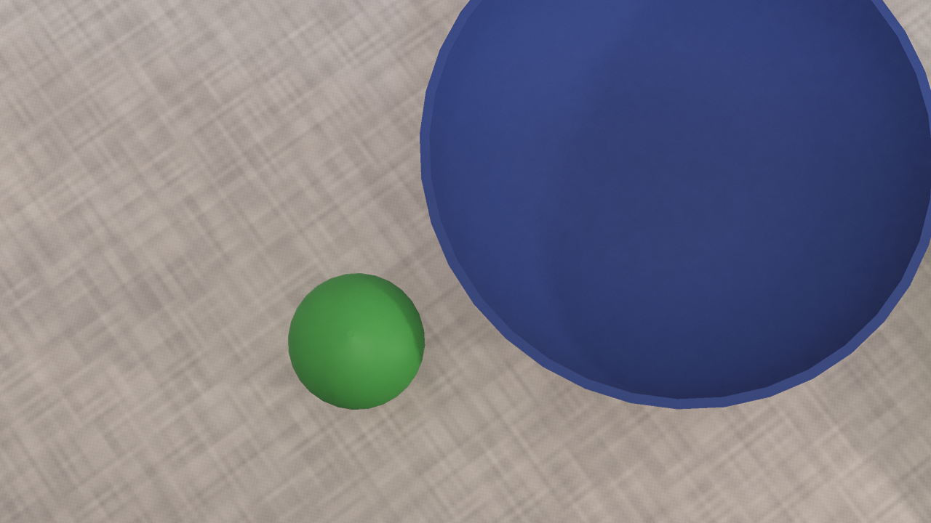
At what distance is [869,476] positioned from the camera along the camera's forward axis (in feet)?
1.268

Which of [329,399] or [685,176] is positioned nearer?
[329,399]

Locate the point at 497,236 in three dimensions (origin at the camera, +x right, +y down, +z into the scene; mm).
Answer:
(10, -8, 383)

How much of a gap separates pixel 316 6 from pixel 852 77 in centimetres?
18.2

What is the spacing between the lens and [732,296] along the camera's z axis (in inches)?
15.31

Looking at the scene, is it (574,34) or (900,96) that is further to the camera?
(574,34)

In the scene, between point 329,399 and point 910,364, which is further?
point 910,364

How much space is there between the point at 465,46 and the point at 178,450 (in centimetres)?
16.1

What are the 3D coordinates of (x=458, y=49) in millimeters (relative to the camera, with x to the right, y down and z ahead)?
(-2, -66, 368)

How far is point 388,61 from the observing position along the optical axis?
1.341 ft

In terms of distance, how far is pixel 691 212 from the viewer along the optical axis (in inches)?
15.60

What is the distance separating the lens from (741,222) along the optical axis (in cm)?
39.6

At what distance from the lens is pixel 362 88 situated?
0.407 meters

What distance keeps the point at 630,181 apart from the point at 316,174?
10.6 centimetres

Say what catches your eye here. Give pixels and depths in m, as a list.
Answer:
- bowl (680, 186): 0.398 m

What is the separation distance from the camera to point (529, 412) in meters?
0.389

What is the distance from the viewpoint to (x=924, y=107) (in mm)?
361

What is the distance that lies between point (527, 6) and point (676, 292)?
10.6cm
